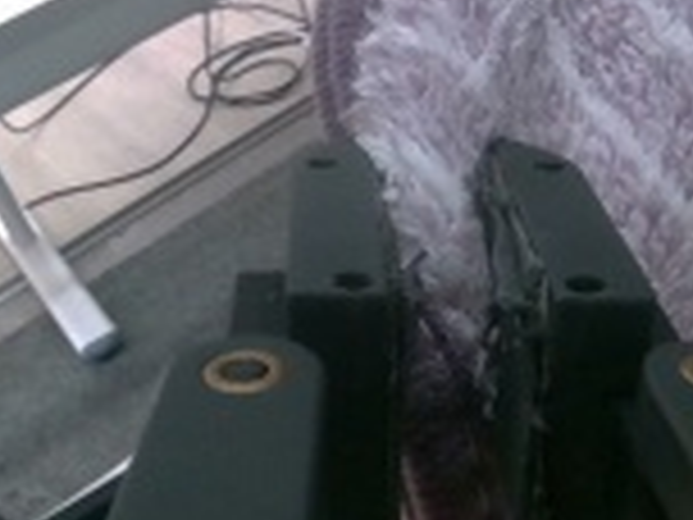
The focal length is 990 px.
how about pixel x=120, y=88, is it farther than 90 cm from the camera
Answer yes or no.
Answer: yes
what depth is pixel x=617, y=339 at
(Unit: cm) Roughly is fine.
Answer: ~8 cm
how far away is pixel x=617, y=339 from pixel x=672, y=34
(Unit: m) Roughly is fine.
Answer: ~0.07 m
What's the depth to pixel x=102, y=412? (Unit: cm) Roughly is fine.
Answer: ~144 cm
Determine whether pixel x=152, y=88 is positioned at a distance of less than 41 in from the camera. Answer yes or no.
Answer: no
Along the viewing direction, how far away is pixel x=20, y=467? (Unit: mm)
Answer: ~1398 mm
